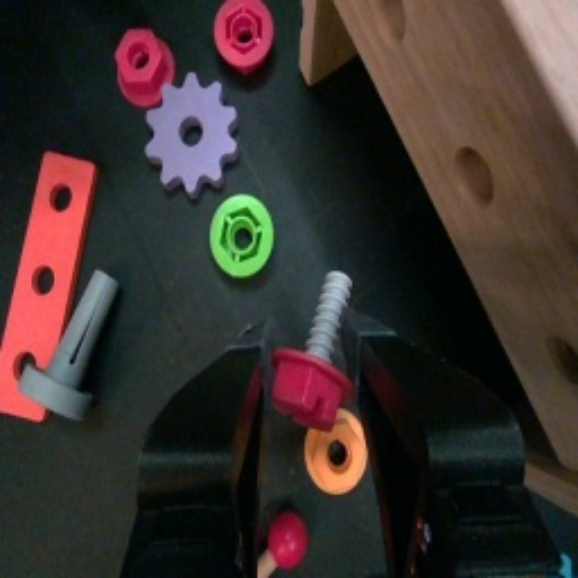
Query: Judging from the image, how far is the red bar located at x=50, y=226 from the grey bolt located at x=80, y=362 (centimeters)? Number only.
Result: 6.0
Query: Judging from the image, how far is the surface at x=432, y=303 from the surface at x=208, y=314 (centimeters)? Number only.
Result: 12.1
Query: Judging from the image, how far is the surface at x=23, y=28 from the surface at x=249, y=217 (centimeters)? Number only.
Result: 16.2
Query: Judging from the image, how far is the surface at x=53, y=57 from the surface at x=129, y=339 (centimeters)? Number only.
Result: 13.5
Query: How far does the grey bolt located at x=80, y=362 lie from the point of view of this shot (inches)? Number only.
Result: 6.8
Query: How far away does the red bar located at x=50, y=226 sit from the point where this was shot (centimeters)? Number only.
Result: 18.9
